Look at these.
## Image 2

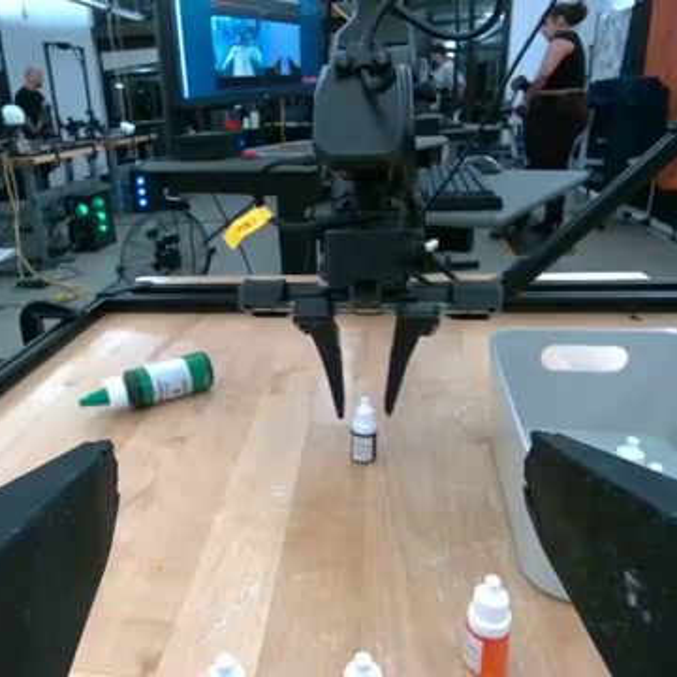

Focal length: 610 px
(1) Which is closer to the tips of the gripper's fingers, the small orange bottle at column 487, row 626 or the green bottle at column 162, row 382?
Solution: the small orange bottle
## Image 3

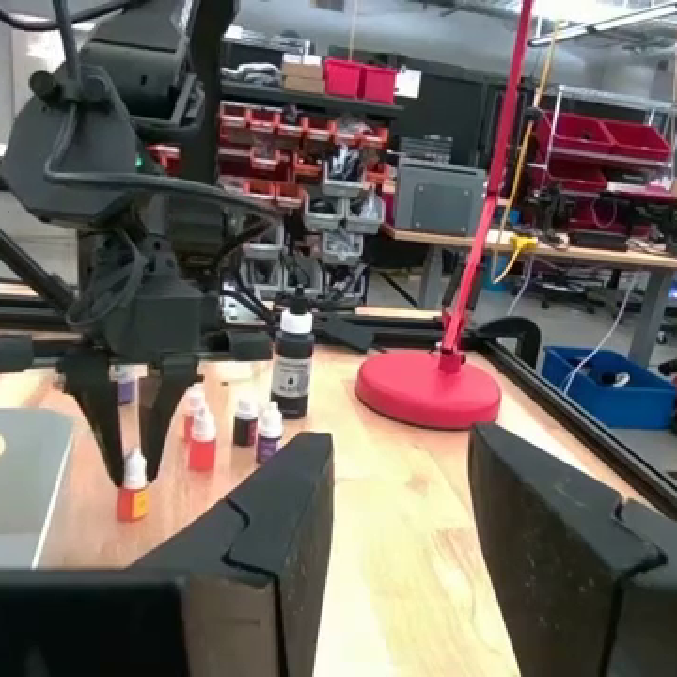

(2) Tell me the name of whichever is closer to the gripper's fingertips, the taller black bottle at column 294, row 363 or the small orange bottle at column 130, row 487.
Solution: the small orange bottle
